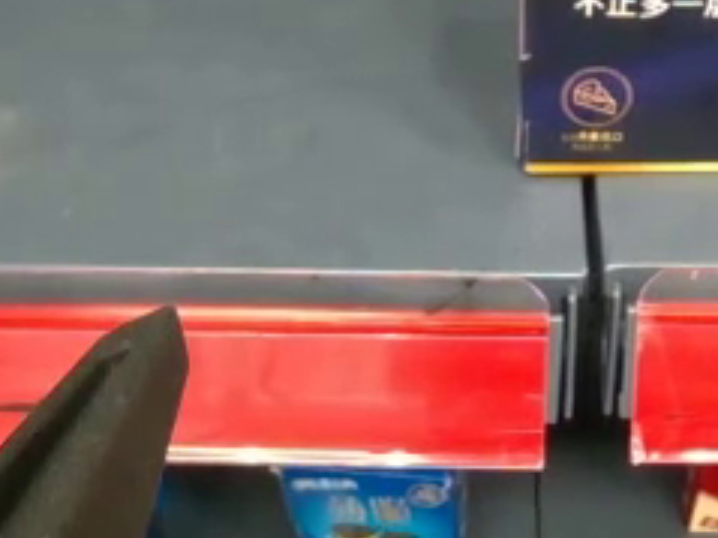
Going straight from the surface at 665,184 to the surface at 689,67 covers three centimetres.
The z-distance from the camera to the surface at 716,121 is twenty-three centimetres.
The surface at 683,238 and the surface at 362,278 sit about eight centimetres from each other.
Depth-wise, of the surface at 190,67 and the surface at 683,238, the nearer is the surface at 683,238.
